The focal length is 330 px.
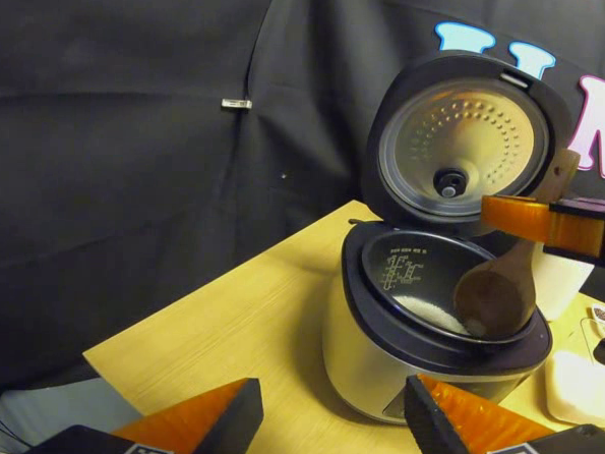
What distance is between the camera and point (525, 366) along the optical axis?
0.685 ft

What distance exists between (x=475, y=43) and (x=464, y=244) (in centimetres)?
68.9

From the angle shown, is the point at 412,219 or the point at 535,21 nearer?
the point at 412,219

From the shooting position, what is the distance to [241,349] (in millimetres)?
364

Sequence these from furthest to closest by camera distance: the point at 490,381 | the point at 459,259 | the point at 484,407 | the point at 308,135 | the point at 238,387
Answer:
the point at 308,135
the point at 459,259
the point at 490,381
the point at 238,387
the point at 484,407

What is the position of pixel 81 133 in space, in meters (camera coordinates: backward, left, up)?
(-0.541, 0.469, 0.221)

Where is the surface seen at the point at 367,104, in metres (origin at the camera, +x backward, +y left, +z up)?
(-0.824, -0.172, 0.385)

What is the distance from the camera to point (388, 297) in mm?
257

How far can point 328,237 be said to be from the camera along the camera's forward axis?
0.694 metres

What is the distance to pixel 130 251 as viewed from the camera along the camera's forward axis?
0.774m

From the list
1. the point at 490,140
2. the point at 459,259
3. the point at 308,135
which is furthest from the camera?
the point at 308,135

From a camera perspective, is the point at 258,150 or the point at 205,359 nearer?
the point at 205,359

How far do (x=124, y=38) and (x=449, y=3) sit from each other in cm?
83.8

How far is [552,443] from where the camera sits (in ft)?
0.172

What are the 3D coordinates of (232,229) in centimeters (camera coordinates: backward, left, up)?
(-107.4, 23.7, -0.9)

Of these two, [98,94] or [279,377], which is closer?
[279,377]

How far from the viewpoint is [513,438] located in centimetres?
6.7

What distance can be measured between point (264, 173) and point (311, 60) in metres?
0.421

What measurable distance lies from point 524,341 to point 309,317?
28.6 centimetres

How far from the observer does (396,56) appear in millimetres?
763

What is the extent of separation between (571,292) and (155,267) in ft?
3.391

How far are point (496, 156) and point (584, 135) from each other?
0.589 m

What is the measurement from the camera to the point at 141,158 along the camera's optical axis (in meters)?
0.707
